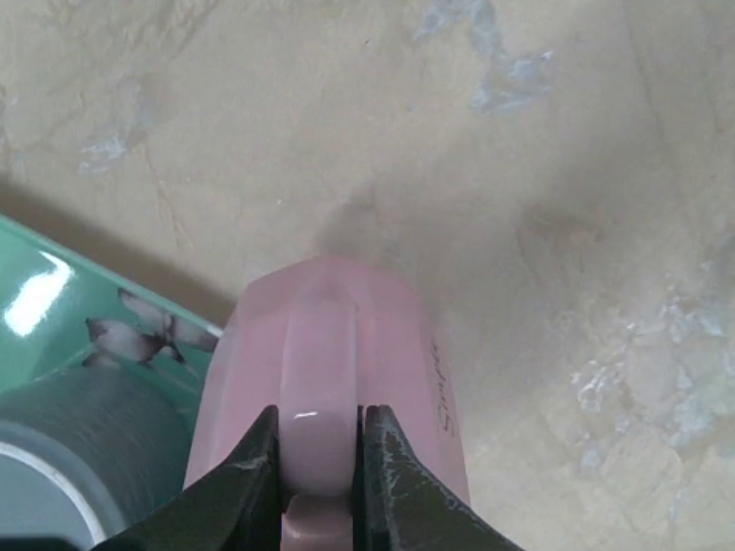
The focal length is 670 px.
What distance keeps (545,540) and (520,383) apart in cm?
7.9

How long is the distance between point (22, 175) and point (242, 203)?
10.0 centimetres

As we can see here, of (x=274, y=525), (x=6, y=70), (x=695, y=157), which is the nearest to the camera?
(x=274, y=525)

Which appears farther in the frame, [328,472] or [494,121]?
[494,121]

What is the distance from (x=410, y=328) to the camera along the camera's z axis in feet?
0.648

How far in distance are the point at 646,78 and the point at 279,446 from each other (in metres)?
0.224

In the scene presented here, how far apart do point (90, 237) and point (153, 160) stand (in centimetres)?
4.7

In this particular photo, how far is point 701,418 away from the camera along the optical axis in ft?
0.941

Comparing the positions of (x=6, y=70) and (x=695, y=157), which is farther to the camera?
(x=6, y=70)

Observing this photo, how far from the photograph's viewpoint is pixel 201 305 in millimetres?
299

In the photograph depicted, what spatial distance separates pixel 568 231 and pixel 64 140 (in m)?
0.221

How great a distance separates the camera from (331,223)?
11.33 inches

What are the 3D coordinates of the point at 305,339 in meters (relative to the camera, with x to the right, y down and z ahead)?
(-0.012, 0.013, 0.134)

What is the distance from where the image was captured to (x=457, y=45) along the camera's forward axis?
271 mm

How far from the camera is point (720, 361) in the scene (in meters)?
0.282

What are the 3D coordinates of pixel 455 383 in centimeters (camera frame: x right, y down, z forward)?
(3.9, 4.8, 29.5)

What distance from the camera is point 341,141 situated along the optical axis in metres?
0.282

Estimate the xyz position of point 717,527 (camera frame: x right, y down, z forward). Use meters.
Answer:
(0.159, 0.114, 0.294)

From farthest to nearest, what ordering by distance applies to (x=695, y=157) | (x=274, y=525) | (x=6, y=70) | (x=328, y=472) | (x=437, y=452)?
(x=6, y=70), (x=695, y=157), (x=437, y=452), (x=328, y=472), (x=274, y=525)

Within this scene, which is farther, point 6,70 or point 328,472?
point 6,70

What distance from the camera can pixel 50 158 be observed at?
0.967ft

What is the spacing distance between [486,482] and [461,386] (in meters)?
0.048

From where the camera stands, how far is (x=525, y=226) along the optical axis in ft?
0.920
